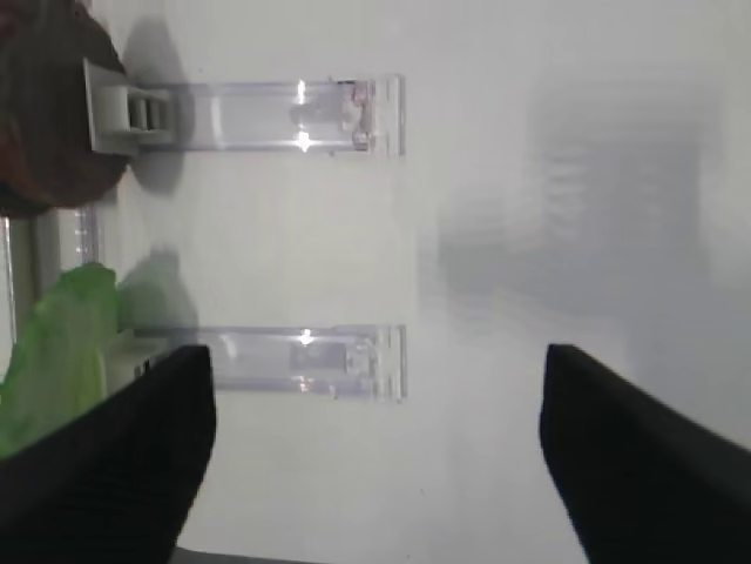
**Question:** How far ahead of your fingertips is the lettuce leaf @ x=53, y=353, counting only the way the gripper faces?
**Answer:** 0.107 meters.

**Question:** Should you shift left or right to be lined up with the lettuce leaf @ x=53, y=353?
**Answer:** Left.

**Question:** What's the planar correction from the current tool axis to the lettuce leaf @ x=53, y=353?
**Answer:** 0.135 meters to the left and 0.055 meters down.

